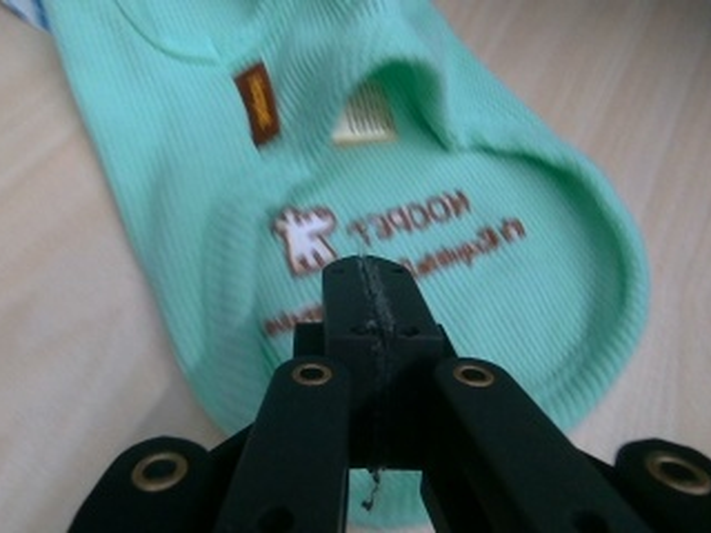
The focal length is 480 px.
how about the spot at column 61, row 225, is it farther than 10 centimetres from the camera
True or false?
true

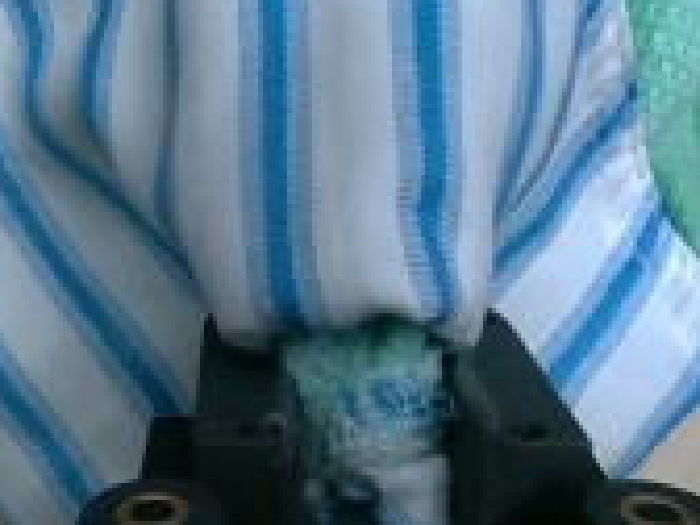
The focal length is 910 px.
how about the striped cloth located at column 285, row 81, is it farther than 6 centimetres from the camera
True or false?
true

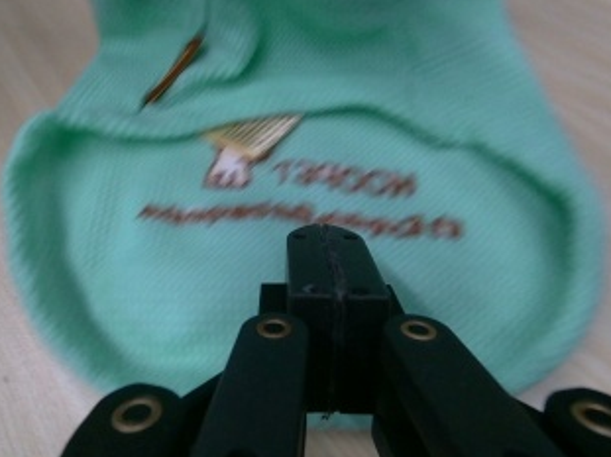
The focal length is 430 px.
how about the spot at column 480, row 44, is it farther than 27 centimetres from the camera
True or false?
false

